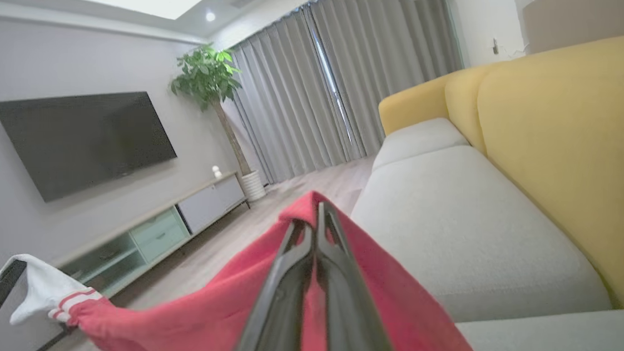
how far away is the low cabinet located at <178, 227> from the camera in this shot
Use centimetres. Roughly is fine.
233cm
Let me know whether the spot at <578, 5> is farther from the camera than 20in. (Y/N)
Y
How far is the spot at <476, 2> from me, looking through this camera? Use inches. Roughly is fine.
77in
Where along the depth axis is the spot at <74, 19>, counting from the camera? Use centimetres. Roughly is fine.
235cm
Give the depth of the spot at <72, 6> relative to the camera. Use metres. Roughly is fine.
2.28m
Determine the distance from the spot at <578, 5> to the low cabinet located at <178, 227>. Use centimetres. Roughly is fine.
270cm
